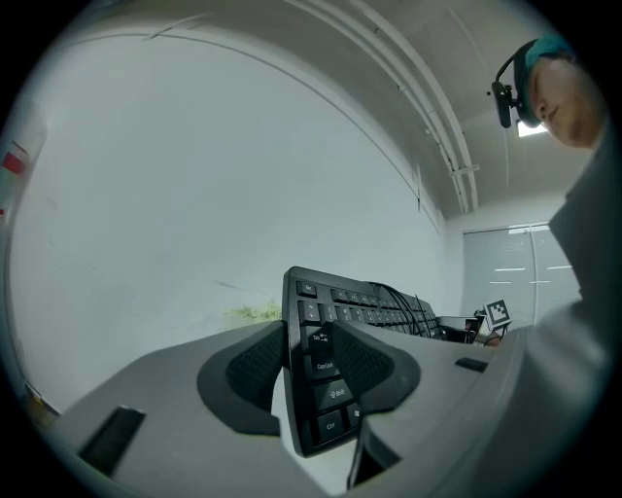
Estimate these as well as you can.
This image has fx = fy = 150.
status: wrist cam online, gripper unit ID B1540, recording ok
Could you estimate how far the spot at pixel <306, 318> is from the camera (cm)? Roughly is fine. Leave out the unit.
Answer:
11
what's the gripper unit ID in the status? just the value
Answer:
B1540
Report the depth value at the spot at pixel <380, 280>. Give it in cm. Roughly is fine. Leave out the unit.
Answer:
78
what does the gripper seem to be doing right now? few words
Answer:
gripping and lifting a keyboard
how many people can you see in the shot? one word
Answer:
One
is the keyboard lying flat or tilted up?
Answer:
It's tilted up, with one end held in the gripper.
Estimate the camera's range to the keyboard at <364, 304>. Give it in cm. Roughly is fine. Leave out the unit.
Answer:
14
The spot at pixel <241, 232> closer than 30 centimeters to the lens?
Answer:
no
